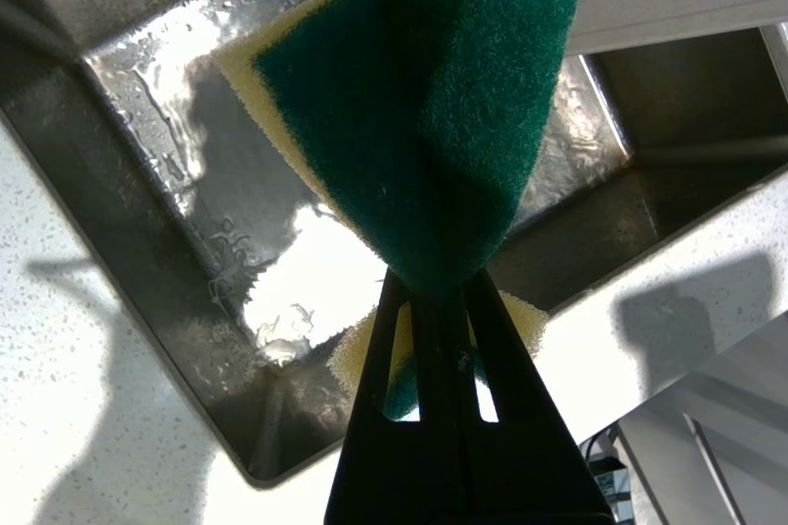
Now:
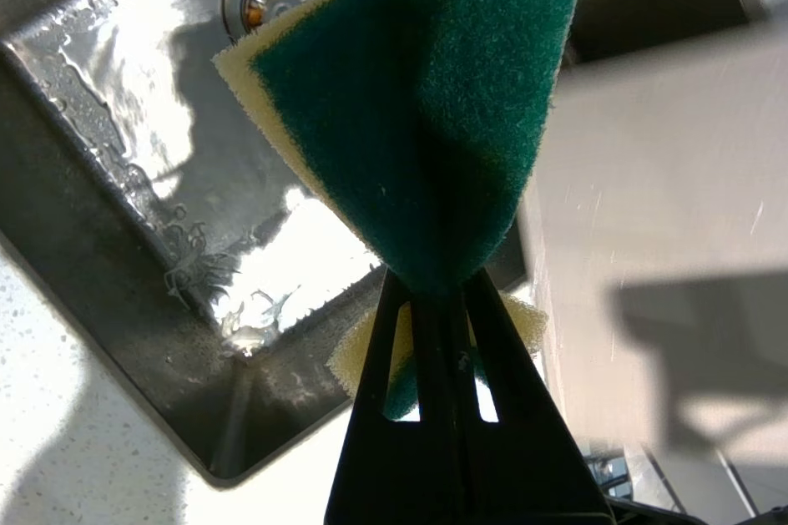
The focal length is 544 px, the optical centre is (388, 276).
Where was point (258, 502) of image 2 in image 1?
[293, 504]
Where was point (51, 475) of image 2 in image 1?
[103, 461]
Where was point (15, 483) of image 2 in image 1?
[69, 466]
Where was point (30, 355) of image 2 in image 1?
[97, 345]
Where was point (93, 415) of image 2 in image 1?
[148, 407]
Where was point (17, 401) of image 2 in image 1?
[80, 388]
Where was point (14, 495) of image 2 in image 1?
[67, 478]
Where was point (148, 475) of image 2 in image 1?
[192, 469]
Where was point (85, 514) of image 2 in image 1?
[130, 502]
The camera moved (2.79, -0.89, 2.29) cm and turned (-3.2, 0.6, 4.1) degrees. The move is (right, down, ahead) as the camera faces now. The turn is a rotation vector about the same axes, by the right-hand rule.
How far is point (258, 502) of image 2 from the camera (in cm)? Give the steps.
Same point in image 1: (293, 504)
Lens distortion: small
With the camera's turn undone = (293, 504) rotated by (3.2, -0.6, -4.1) degrees = (304, 476)
Disparity in x = 304 − 258 = 46 px
Pixels from centre = 304 − 388 = -84 px
Depth = (focal length × move right − pixels from centre × move ahead) / disparity = (544 × 2.79 − (-84) × 2.29) / 46 = (1517.76 − (-192.36)) / 46 = 1710.12 / 46 = 37.2 cm
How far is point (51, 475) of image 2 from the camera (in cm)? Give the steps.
Same point in image 1: (103, 461)
Lens distortion: small
With the camera's turn undone = (103, 461) rotated by (3.2, -0.6, -4.1) degrees = (114, 448)
Disparity in x = 114 − 51 = 63 px
Pixels from centre = 114 − 388 = -274 px
Depth = (focal length × move right − pixels from centre × move ahead) / disparity = (544 × 2.79 − (-274) × 2.29) / 63 = (1517.76 − (-627.46)) / 63 = 2145.22 / 63 = 34.1 cm
